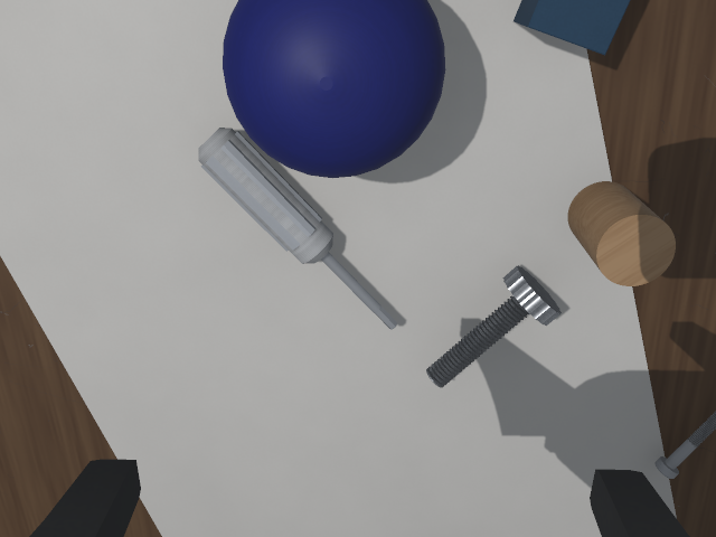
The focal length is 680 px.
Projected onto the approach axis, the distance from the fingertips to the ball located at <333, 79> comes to 0.100 m.
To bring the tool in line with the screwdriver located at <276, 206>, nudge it left.
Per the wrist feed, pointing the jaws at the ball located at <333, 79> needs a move up.
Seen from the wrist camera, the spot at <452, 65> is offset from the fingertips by 0.028 m right.
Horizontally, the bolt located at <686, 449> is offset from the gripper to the right.
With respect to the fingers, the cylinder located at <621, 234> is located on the right.
